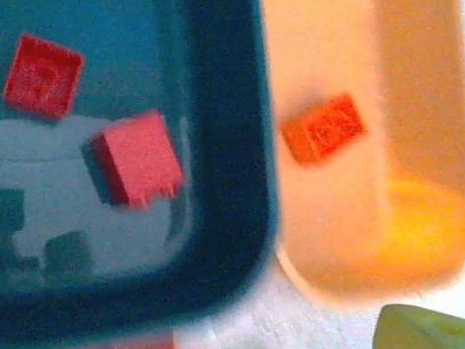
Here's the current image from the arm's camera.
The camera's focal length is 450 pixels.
which way does the orange brick at column 315, row 135 need to move to get to the red lego at column 45, row 68? left or right?
Answer: Left.
With respect to the picture, does the red lego at column 45, row 68 head down or up to reach the orange brick at column 315, row 135?
Answer: Down.
